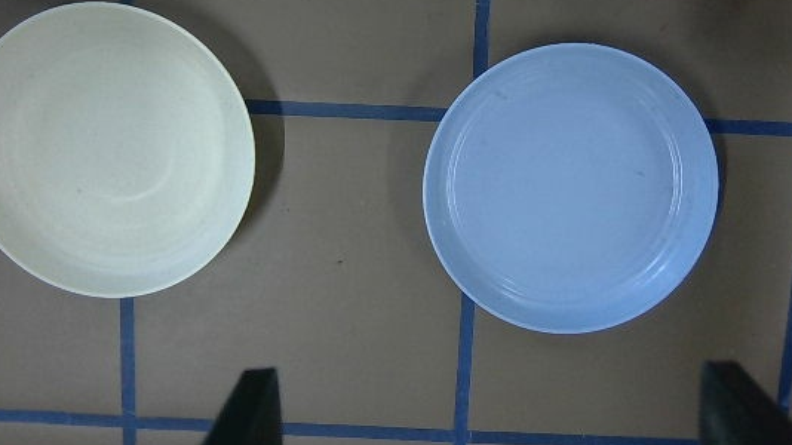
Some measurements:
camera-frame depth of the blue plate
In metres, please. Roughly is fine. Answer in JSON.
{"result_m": 0.49}
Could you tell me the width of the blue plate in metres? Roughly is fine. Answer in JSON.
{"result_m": 0.20}
